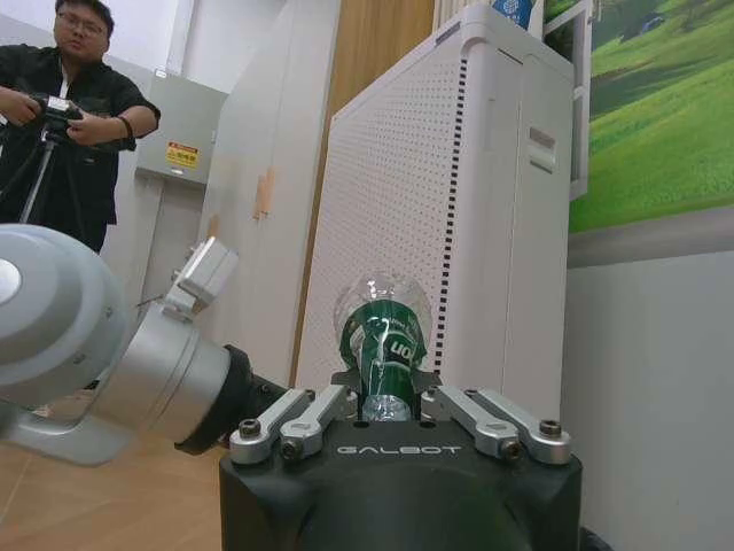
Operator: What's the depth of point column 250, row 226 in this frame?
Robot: 165.9 cm
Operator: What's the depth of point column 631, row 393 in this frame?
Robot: 90.4 cm
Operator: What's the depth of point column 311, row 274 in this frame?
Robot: 116.0 cm
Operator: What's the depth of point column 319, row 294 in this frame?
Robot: 109.9 cm
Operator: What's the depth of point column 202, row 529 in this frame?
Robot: 101.5 cm
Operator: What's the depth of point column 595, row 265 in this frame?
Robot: 101.7 cm
